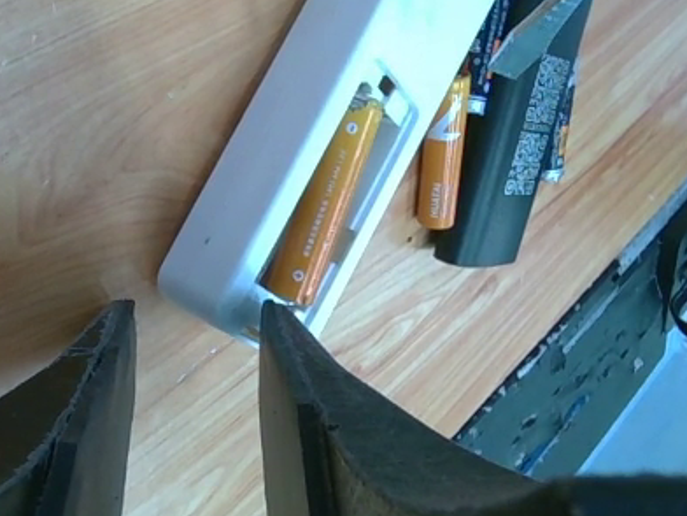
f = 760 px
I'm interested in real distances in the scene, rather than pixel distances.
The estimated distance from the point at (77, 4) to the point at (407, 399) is 7.0 inches.
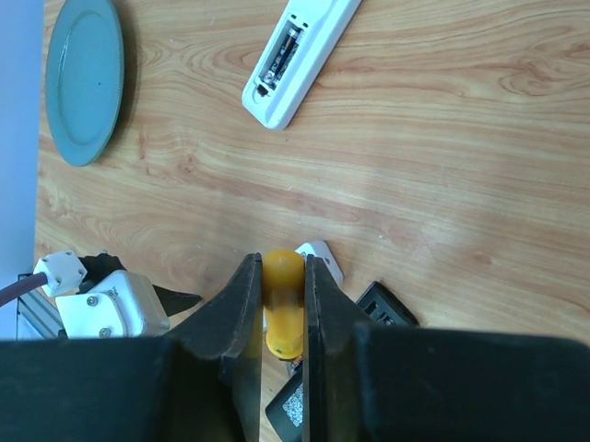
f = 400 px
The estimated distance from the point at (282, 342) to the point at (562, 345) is 5.0 inches.
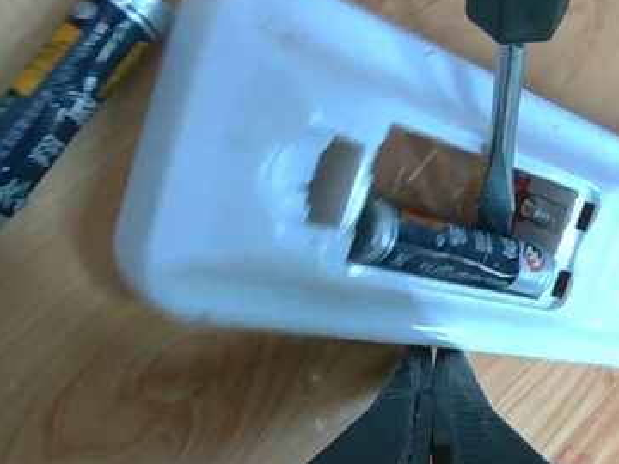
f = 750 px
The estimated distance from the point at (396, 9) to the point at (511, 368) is 3.4 inches.
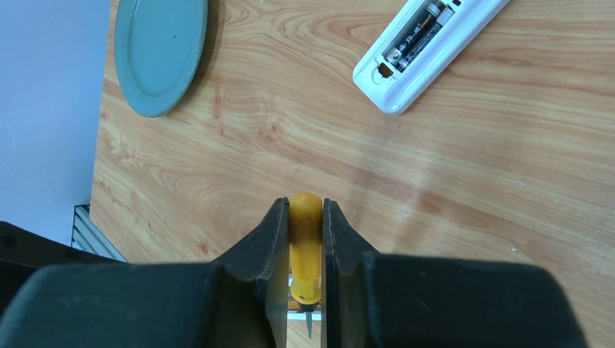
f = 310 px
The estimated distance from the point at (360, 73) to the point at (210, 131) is 8.0 inches.
